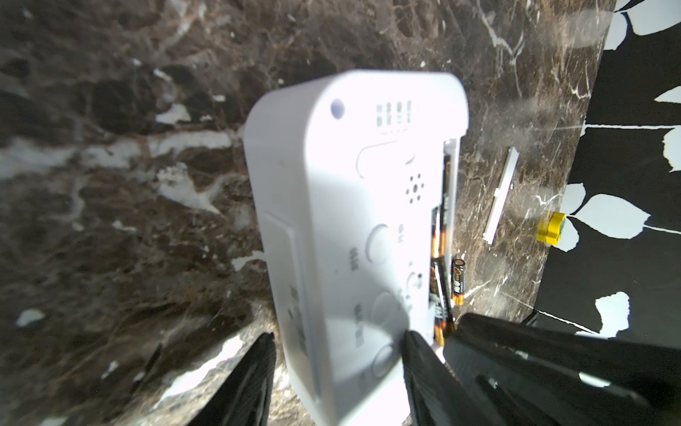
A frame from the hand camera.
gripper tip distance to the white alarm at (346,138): 7.6 cm
